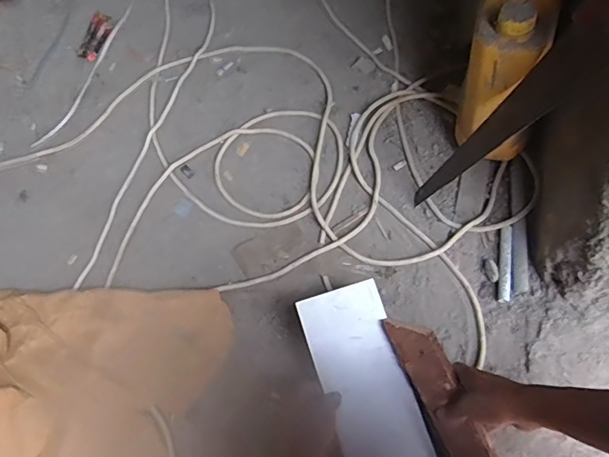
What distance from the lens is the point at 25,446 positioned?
746 mm

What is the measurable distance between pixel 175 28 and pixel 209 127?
25.0 cm

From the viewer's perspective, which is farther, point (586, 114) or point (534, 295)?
point (534, 295)

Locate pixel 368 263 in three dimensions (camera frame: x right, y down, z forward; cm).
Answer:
(10.6, 5.7, 82.4)

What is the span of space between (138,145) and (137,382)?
0.423 metres

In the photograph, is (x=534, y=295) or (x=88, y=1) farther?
(x=88, y=1)

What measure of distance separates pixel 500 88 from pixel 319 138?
0.333 meters

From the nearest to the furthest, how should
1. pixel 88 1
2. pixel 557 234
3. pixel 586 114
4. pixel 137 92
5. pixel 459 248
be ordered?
pixel 586 114
pixel 557 234
pixel 459 248
pixel 137 92
pixel 88 1

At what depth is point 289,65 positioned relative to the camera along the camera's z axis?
978mm

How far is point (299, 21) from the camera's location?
1011 millimetres

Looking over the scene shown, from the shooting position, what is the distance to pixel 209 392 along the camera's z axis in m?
0.756

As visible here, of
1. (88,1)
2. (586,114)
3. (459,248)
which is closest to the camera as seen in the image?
(586,114)

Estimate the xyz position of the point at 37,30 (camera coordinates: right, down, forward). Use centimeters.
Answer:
(-55.0, -40.9, 103.2)

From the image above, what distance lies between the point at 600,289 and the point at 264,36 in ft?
2.446

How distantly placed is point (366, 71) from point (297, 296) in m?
0.455

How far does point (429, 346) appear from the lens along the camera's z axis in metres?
0.692

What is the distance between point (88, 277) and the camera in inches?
33.61

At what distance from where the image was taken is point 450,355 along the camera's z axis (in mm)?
776

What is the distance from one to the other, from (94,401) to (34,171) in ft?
1.416

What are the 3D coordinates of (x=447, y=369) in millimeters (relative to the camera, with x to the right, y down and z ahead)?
(194, 192, 682)

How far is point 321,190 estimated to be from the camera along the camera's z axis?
868mm

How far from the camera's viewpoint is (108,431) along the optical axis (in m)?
0.756

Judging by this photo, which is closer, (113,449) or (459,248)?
(113,449)
